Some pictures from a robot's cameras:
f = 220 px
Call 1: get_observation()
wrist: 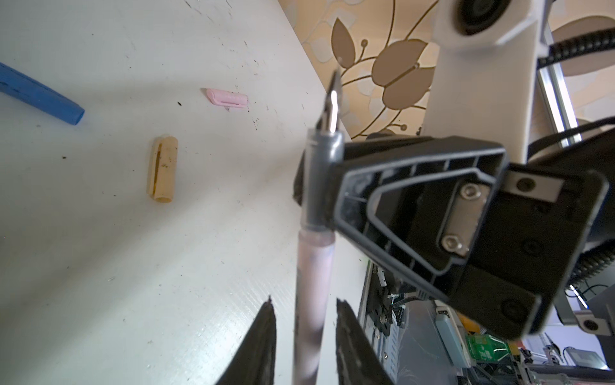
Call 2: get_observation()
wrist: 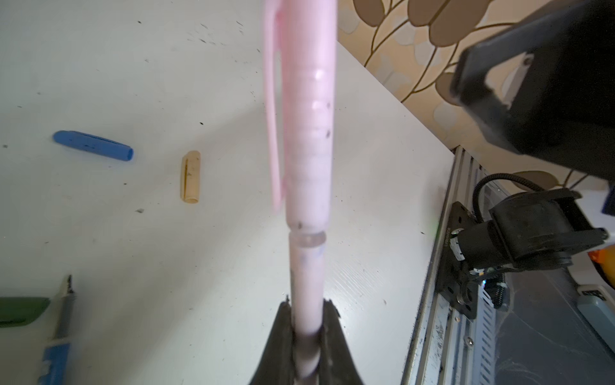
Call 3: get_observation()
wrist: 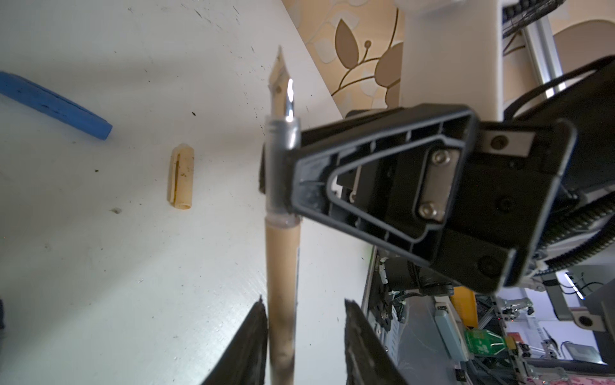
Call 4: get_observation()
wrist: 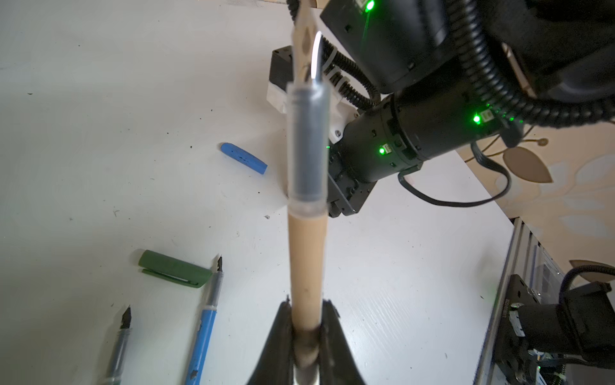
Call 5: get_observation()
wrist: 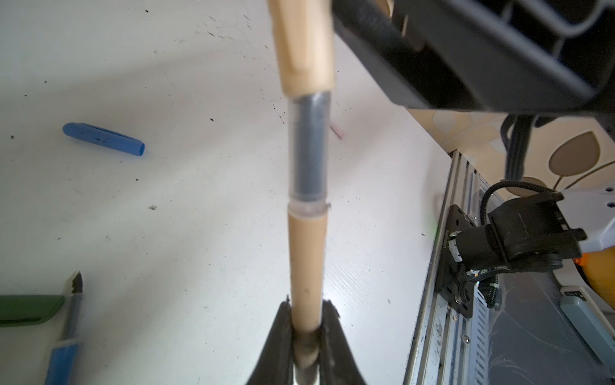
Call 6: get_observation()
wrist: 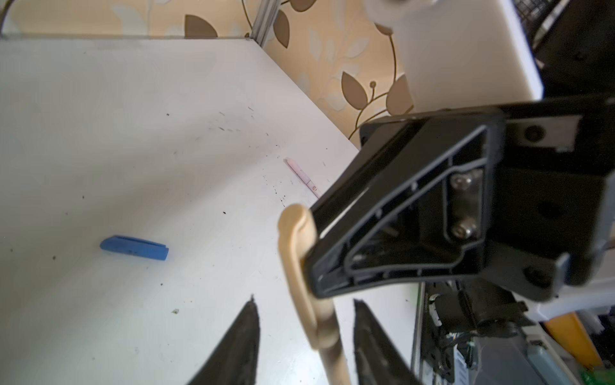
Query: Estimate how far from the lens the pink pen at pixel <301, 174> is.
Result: 42.7 centimeters.
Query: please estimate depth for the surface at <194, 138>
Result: 34.4 centimeters.
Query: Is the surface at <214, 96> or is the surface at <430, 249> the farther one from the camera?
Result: The surface at <214, 96>.
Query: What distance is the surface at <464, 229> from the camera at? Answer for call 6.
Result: 8.5 centimeters.
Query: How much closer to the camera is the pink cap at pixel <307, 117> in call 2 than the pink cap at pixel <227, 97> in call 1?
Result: 22.6 centimeters.
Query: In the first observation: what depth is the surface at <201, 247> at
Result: 19.6 centimeters.
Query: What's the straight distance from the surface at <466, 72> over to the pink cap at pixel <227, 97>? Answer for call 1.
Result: 25.6 centimeters.
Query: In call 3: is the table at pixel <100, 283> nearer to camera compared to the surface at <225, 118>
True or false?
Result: True.
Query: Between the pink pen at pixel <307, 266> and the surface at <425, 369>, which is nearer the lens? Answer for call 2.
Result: The pink pen at pixel <307, 266>.
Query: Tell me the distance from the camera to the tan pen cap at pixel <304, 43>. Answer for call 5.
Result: 4.3 centimeters.
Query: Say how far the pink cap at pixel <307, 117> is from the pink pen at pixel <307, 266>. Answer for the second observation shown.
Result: 4.1 centimeters.
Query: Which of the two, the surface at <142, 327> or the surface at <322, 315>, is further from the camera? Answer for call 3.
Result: The surface at <322, 315>.
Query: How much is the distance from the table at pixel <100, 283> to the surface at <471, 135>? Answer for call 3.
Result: 22.9 centimeters.
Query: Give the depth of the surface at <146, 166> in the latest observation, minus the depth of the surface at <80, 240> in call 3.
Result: 14.1 centimeters.
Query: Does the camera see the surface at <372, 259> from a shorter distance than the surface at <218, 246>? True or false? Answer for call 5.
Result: False.
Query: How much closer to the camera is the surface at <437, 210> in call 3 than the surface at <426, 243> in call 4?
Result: 26.7 centimeters.
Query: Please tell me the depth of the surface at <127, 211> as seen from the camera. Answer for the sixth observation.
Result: 24.6 centimeters.
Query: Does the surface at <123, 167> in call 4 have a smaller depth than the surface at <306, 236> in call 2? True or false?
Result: False.
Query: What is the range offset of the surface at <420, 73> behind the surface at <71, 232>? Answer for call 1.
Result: 40.3 centimeters.
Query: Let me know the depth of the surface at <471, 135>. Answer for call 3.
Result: 9.1 centimeters.
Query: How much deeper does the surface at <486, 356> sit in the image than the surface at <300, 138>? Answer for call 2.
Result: 24.6 centimeters.
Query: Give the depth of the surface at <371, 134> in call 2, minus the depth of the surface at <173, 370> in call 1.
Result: 26.7 centimeters.
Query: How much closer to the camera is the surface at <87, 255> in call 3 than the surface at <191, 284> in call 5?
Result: 5.1 centimeters.
